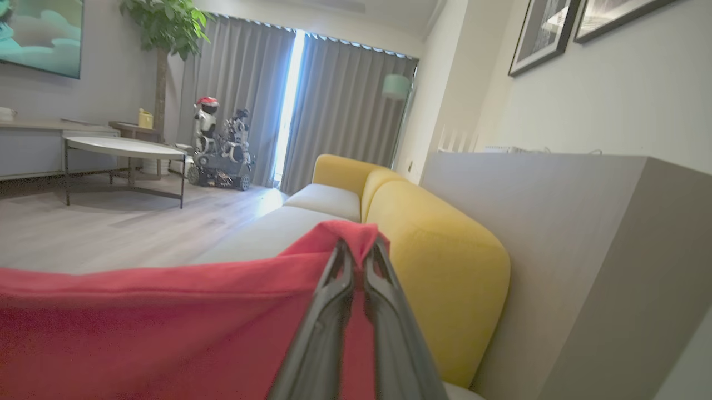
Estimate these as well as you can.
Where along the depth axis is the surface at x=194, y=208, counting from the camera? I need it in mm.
2370mm
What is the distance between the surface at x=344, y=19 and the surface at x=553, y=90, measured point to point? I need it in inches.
125in
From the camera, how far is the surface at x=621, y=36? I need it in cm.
81cm
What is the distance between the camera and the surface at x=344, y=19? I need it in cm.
338cm
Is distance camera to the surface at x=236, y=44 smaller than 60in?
Nope
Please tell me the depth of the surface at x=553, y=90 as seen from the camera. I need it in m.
1.10m
